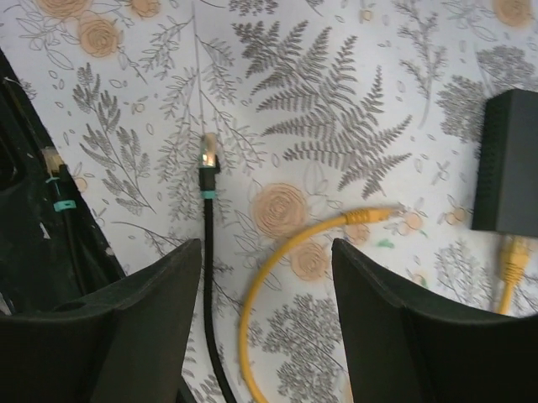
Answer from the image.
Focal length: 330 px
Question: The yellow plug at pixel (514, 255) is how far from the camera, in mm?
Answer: 230 millimetres

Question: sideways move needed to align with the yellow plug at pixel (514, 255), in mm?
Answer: right by 174 millimetres

